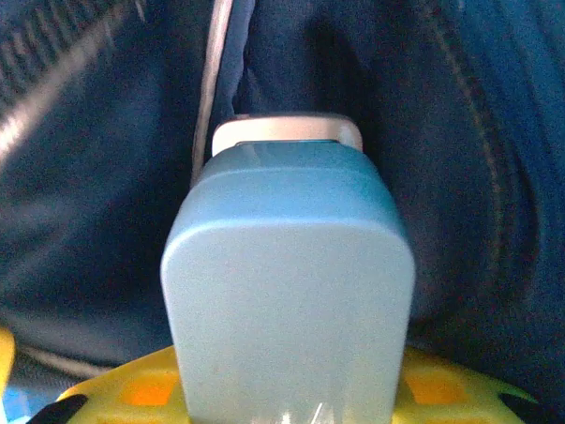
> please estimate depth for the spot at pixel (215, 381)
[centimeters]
5.3 cm
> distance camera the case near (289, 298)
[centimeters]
4.7 cm
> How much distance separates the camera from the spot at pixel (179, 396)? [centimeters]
6.2 cm
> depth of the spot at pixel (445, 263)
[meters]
0.074 m
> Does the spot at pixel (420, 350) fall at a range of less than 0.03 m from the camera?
no
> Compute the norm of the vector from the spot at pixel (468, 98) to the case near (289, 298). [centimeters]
4.7 cm
